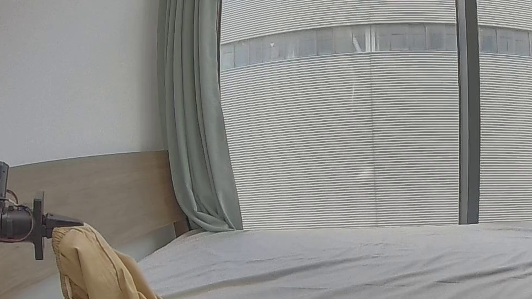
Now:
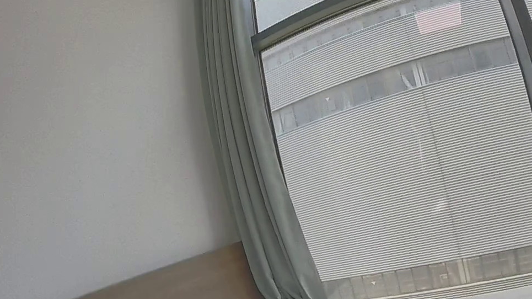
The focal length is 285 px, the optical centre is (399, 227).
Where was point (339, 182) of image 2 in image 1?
[272, 109]
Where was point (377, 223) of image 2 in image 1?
[301, 153]
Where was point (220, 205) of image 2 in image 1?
[154, 112]
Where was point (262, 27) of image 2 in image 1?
out of view
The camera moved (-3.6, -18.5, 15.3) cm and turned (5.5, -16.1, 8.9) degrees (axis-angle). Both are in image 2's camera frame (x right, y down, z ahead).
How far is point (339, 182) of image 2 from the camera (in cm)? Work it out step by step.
Match in image 1: (272, 109)
Lens distortion: too large to triangulate
Depth by eye ≈ 149.2 cm
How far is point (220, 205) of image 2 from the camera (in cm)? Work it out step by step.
Match in image 1: (154, 112)
Lens distortion: too large to triangulate
Depth by eye ≈ 140.0 cm
